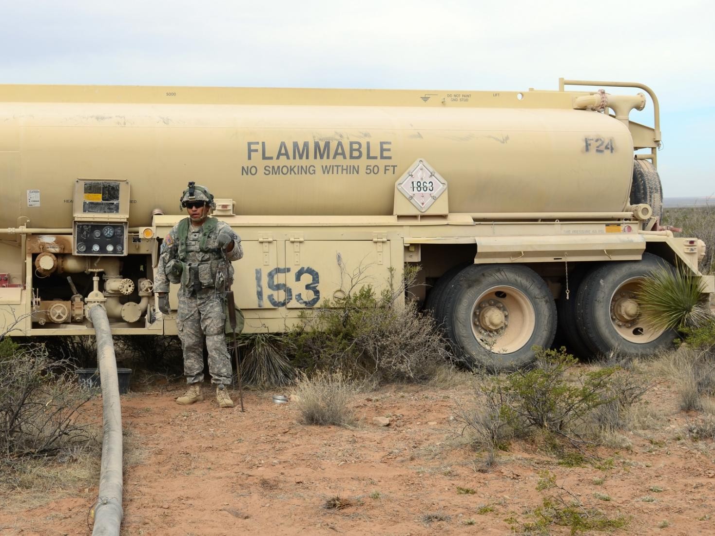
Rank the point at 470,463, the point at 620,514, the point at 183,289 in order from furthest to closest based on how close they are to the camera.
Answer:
the point at 183,289 > the point at 470,463 > the point at 620,514

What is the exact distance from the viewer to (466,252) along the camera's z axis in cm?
994

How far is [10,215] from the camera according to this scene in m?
8.67

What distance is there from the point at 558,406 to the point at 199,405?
3.36m

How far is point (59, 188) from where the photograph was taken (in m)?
8.67

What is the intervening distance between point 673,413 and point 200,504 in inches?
171

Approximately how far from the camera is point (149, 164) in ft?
29.1

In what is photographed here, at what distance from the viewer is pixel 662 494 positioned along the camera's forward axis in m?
5.64

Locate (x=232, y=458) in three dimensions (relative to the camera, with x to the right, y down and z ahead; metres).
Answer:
(-0.90, 1.37, 6.49)

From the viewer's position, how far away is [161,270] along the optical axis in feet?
27.3

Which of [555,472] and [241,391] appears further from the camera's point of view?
[241,391]

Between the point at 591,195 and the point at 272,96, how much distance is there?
3.68 m

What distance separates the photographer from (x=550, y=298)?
9915 millimetres

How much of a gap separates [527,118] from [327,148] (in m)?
2.35

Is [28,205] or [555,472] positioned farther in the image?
[28,205]

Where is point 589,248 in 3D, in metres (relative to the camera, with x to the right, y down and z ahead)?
(2.52, -0.21, 9.90)

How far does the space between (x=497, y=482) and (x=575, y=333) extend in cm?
480

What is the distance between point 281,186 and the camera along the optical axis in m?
9.21

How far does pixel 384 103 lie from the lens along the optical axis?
32.7 ft

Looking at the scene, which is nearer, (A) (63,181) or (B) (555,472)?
(B) (555,472)

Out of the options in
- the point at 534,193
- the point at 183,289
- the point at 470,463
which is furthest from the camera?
the point at 534,193

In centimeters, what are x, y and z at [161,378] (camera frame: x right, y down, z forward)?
(-208, 118, 955)

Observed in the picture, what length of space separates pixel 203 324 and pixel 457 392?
254cm
